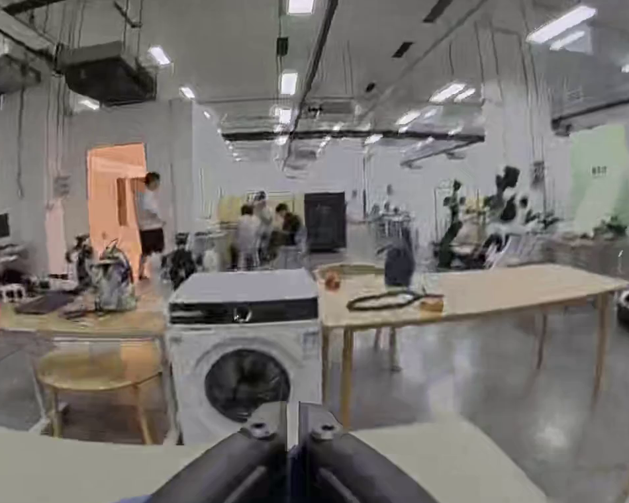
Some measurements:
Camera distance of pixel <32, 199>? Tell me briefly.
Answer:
Looks like 4.93 metres.
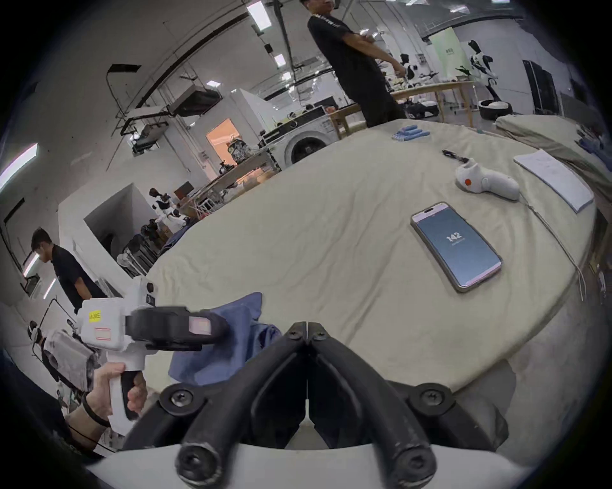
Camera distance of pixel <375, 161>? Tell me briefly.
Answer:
Looks like 0.51 metres.
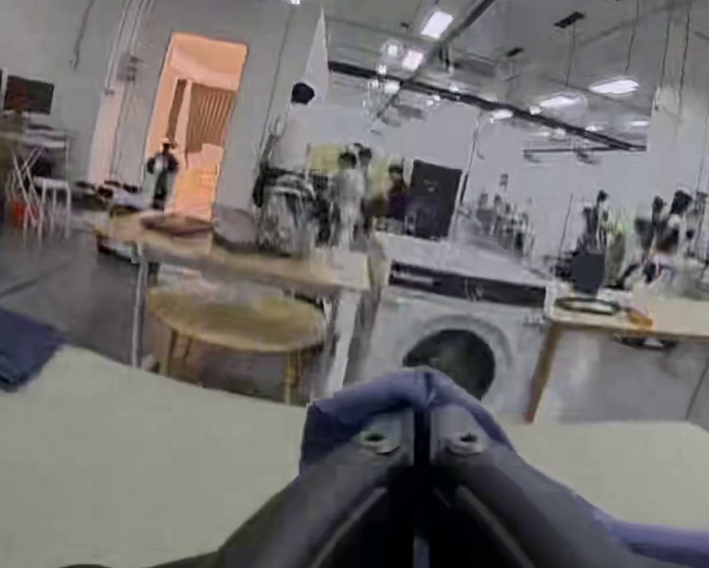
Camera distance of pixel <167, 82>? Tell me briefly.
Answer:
Looks like 5.87 metres.
